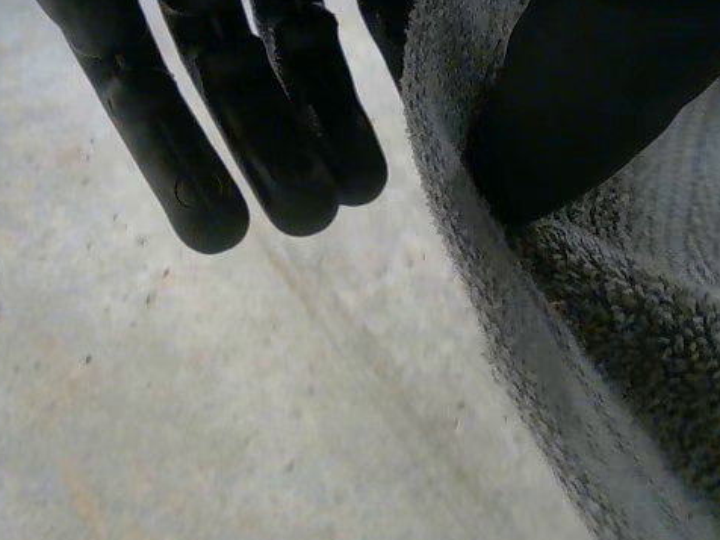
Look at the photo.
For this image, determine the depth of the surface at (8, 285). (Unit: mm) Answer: 791 mm
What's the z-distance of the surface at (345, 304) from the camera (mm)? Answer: 791 mm
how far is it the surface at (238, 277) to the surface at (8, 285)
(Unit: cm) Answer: 30.3 cm
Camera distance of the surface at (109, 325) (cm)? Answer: 77.2 cm
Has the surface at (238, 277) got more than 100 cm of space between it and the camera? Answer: nope
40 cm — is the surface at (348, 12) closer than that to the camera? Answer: nope
